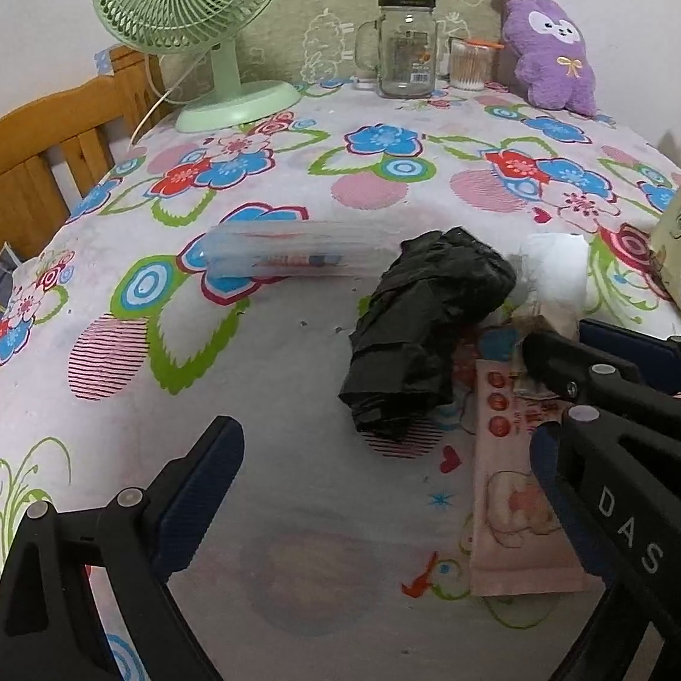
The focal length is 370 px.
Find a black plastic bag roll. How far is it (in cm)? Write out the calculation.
Location: (447, 279)
Opposite edges: (368, 306), (453, 352)
Span in the image = √((453 − 368)² + (352 − 306)²) = 97 px
Real span ≈ 3.8 cm
Distance = focal length × real span ÷ span in the image = 370 × 3.8 ÷ 97 = 14.5 cm
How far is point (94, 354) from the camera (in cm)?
15.5
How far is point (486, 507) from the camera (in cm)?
10.6
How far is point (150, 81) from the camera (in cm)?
39.0
